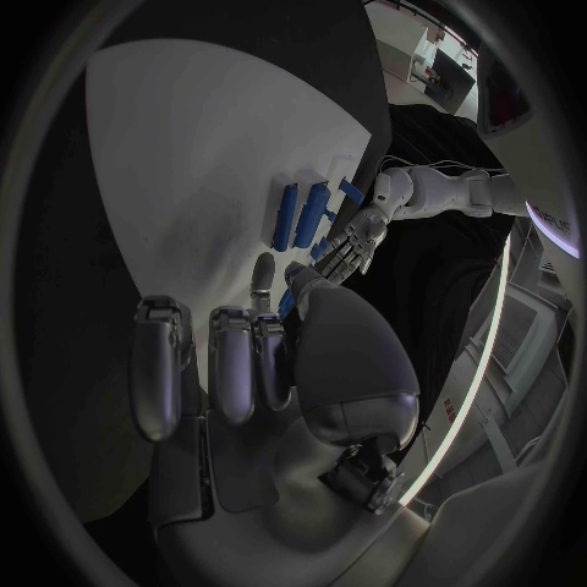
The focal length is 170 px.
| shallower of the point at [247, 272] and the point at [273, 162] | The point at [273, 162] |
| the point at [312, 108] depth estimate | 0.104 meters |
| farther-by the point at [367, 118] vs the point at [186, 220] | 0.120 meters |
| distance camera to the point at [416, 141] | 0.840 meters |
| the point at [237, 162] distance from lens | 0.086 meters |
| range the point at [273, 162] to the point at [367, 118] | 0.229 meters |
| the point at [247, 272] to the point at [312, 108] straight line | 0.142 meters |
